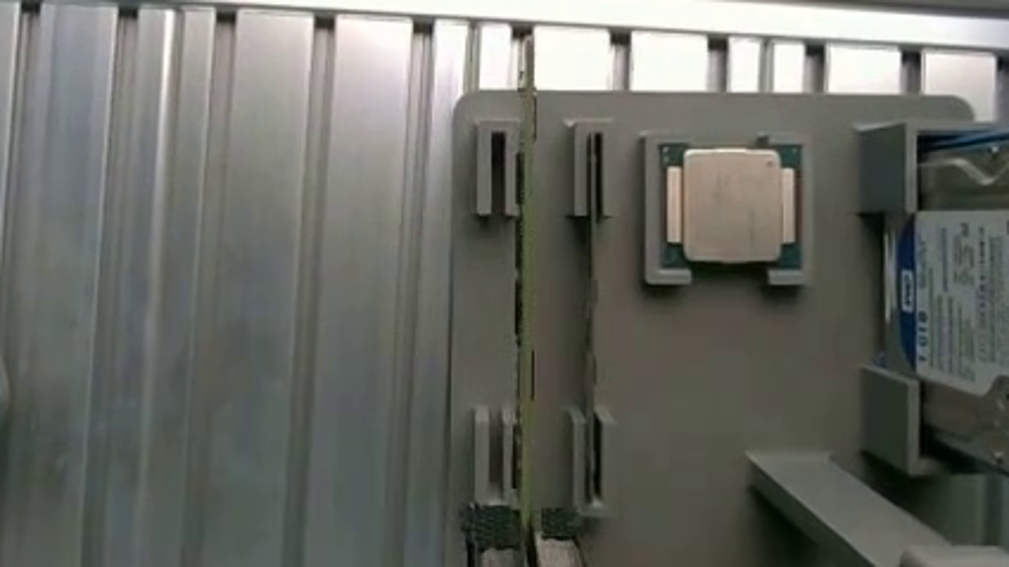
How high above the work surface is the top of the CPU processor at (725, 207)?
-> 0.018 m
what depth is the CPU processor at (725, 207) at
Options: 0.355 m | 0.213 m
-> 0.355 m
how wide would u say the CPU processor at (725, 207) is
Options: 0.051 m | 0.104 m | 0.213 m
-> 0.051 m
